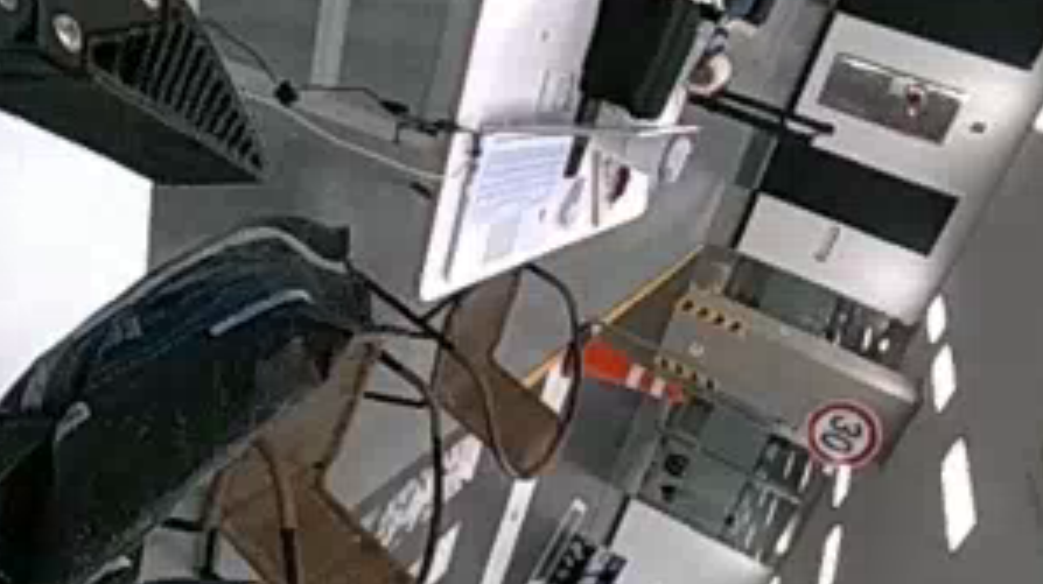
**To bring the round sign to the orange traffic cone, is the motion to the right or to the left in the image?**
left

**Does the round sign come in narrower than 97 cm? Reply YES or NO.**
YES

